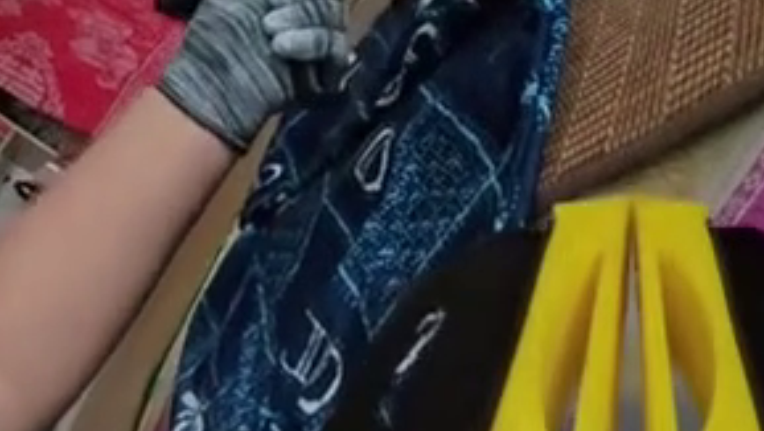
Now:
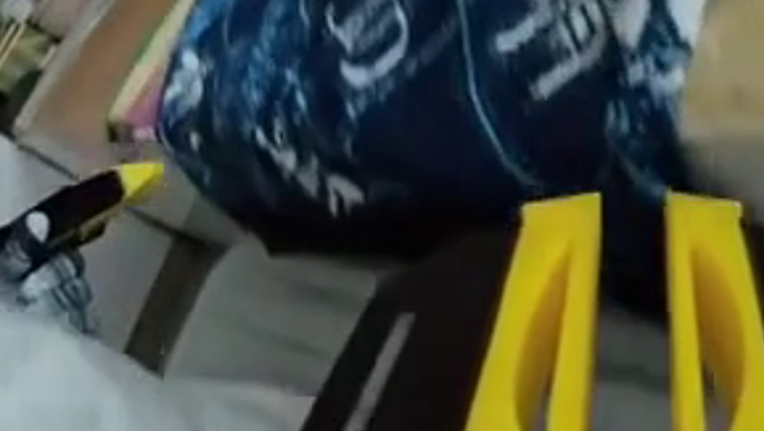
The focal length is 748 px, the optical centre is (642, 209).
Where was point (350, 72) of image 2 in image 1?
[305, 404]
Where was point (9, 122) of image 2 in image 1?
out of view
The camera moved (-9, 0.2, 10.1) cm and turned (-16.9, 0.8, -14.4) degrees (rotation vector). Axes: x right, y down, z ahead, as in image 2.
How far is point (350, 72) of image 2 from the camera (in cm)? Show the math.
Match in image 1: (305, 404)
Lens distortion: too large to triangulate
Depth ≈ 39.8 cm
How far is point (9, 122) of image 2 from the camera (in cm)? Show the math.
Match in image 1: out of view, so can't triangulate
Depth ≈ 218.0 cm
